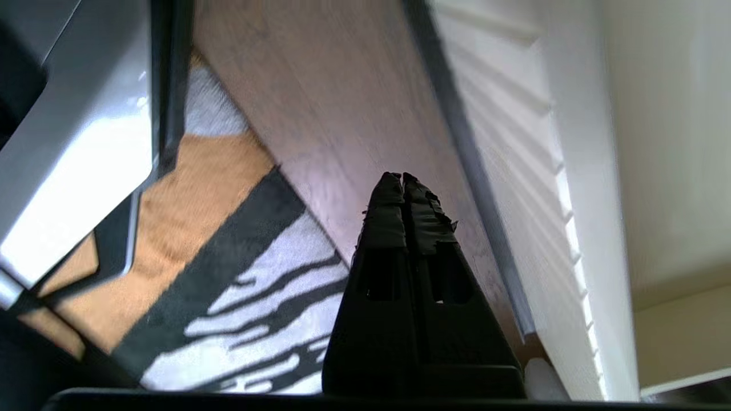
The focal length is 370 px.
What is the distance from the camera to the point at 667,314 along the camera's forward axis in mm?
307

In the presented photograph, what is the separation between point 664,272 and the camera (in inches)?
11.70

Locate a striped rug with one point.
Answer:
[240,297]

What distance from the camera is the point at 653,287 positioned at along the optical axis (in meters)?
0.306

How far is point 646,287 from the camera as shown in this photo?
307 millimetres

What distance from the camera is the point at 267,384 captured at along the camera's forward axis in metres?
0.818

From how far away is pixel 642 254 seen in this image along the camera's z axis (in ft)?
0.944

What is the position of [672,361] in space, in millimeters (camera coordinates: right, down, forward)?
(234, 118, 279)

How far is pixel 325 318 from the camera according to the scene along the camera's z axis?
2.385 feet

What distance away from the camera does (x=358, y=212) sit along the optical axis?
61.6 cm
